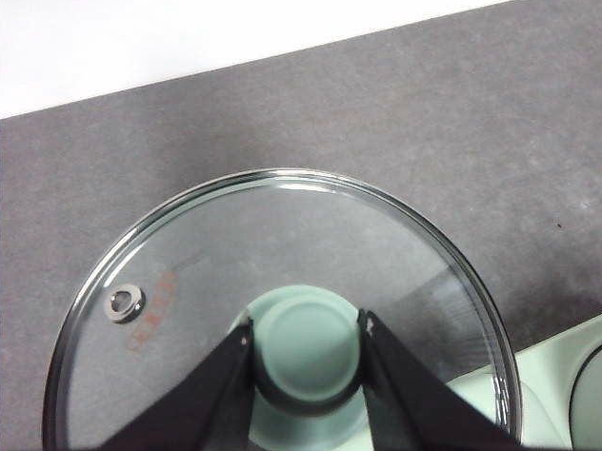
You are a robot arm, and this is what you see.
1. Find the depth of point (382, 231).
0.182 m
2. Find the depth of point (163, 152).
0.423 m
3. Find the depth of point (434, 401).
0.078 m
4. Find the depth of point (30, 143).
0.420 m
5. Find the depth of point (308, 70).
0.482 m
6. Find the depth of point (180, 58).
0.444 m
